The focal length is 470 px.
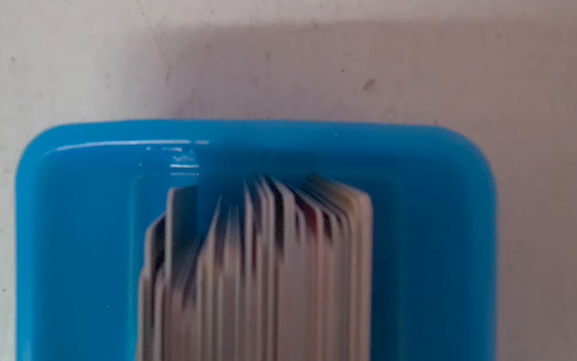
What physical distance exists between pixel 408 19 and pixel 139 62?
0.250ft

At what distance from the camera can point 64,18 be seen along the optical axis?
0.434ft

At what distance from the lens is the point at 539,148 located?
0.123 metres

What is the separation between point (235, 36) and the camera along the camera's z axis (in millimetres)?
128

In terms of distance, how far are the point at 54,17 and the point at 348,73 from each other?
9.0cm

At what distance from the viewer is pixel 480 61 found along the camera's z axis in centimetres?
12.3

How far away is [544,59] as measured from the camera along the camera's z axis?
0.122 m

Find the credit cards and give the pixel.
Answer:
(256, 293)

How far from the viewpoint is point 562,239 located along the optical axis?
124mm

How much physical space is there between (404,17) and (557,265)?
6.9 centimetres

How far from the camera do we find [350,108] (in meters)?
0.127

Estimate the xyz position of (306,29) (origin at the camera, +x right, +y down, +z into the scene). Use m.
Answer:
(0.004, -0.039, 0.126)

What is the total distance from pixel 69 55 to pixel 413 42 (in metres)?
0.100

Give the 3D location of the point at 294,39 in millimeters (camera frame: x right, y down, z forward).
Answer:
(1, -37, 127)

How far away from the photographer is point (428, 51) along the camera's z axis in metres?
0.124

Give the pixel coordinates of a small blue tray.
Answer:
[73,293]
